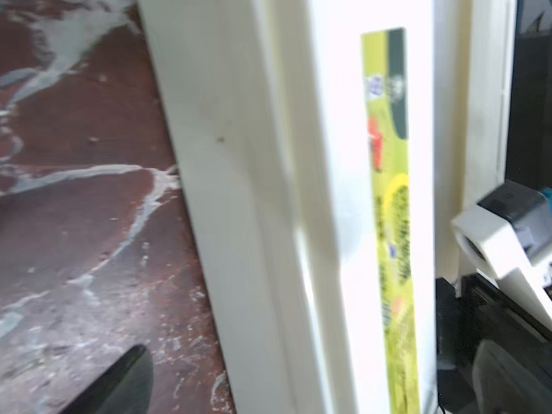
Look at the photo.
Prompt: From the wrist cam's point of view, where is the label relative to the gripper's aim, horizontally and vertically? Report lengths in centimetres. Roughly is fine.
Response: I'd say 3 centimeters to the right and 5 centimeters up.

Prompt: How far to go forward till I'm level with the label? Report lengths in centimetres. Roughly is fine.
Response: About 5 centimeters.

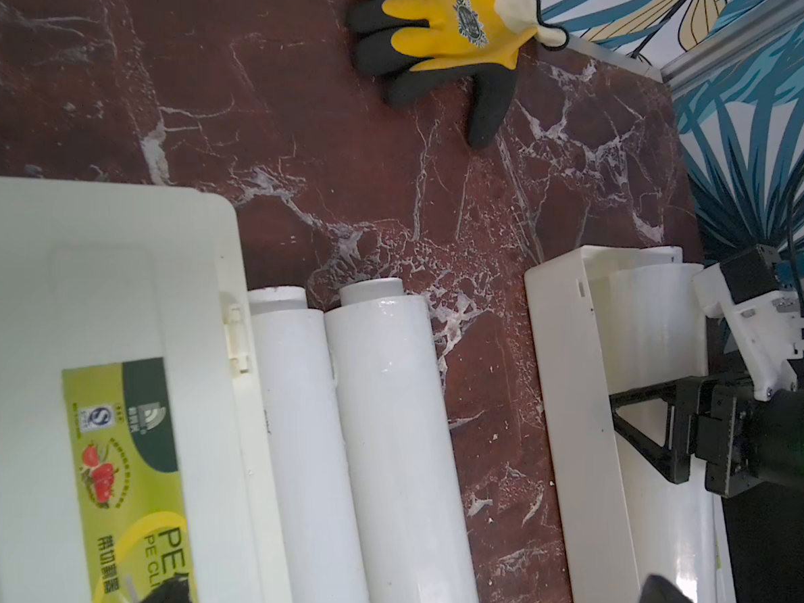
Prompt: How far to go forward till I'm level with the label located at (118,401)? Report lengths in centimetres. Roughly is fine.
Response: About 7 centimeters.

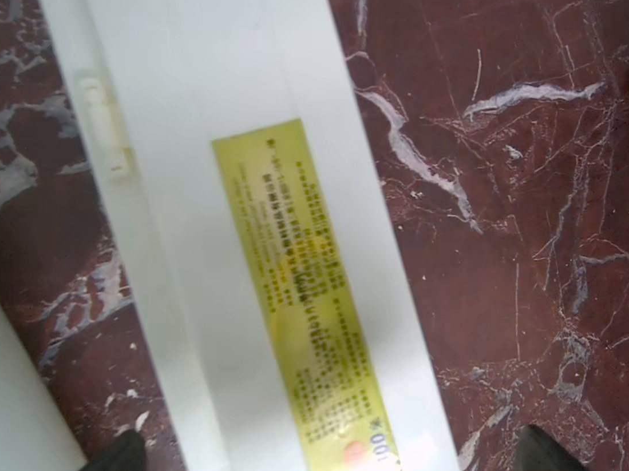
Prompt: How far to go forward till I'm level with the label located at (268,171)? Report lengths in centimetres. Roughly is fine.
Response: About 6 centimeters.

